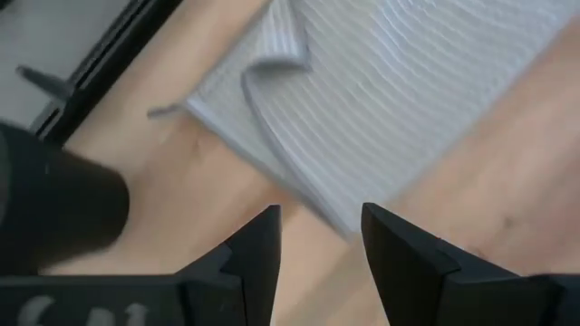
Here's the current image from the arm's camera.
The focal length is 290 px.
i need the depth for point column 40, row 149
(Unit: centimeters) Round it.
It's 19 cm away.

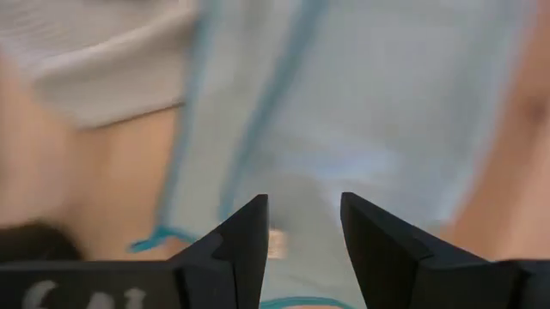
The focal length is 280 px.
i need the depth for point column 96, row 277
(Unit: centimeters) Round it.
It's 4 cm away.

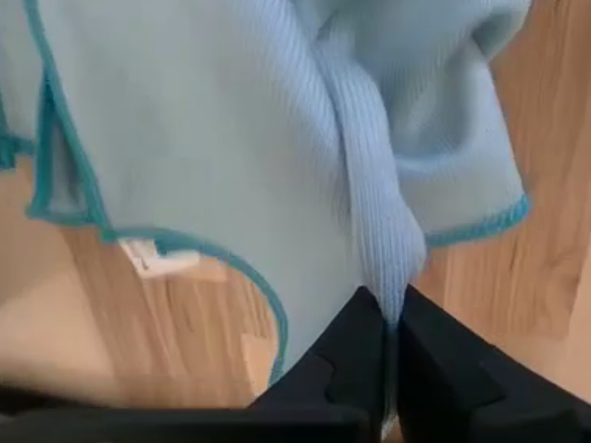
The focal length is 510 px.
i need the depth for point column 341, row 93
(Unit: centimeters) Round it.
It's 13 cm away.

